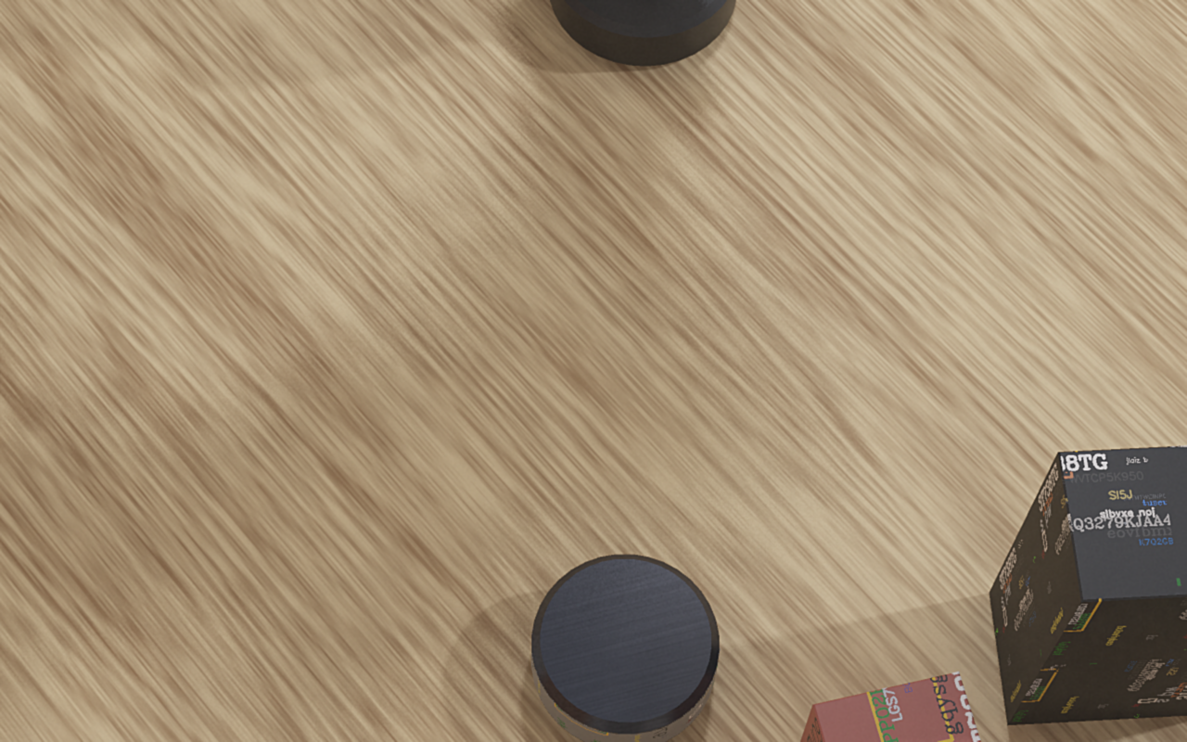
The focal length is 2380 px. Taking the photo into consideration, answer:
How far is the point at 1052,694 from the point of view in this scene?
3.441 ft

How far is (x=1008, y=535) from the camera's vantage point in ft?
3.71

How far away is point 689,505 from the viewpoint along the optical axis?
1.13 m

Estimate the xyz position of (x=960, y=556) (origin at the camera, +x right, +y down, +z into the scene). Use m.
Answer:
(0.173, 0.087, 1.125)

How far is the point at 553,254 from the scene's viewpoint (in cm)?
119.0

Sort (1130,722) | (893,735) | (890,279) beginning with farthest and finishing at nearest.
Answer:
(890,279) > (1130,722) > (893,735)

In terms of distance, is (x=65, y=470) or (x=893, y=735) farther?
(x=65, y=470)

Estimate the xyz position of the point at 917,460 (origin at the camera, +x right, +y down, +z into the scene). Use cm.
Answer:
(15.6, 4.3, 114.6)

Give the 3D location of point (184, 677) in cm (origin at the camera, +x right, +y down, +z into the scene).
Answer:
(-18.8, 14.1, 109.3)

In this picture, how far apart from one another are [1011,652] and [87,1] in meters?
0.58

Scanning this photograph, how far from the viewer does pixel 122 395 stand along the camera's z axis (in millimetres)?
1153

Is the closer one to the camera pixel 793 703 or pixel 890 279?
pixel 793 703

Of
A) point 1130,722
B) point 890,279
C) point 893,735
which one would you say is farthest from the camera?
point 890,279

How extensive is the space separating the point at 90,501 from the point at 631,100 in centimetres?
34.2

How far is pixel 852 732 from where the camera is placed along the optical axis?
1019 mm

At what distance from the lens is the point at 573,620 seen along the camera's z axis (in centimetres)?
107.2

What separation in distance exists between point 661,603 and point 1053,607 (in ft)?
0.60

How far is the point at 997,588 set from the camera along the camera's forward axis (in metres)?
1.10

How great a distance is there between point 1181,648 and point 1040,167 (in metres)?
0.31

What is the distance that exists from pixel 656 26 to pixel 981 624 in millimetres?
343

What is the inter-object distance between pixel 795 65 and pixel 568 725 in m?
0.38

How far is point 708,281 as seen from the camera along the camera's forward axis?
3.888ft

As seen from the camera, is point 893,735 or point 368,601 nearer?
point 893,735
